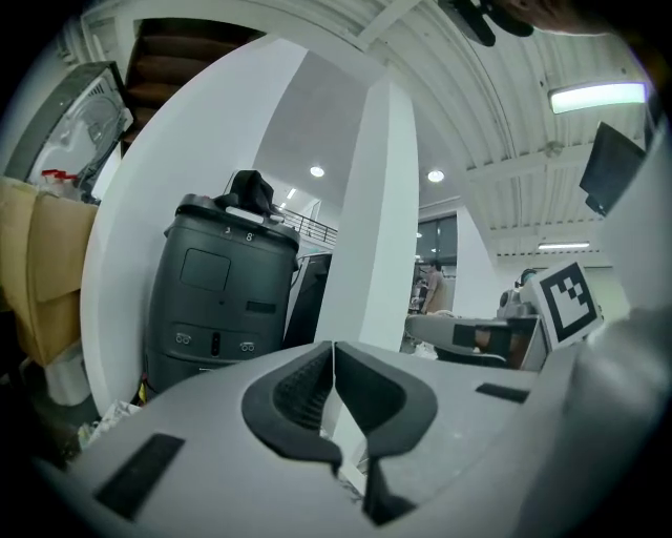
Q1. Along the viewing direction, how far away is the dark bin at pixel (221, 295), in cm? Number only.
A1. 45.9

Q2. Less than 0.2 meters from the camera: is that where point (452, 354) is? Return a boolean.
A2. true

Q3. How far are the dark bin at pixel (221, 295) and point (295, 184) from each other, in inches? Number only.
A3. 252.8

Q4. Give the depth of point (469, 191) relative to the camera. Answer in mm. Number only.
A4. 1584

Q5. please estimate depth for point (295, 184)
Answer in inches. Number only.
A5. 227.5

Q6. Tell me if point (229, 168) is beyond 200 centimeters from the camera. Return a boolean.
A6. false

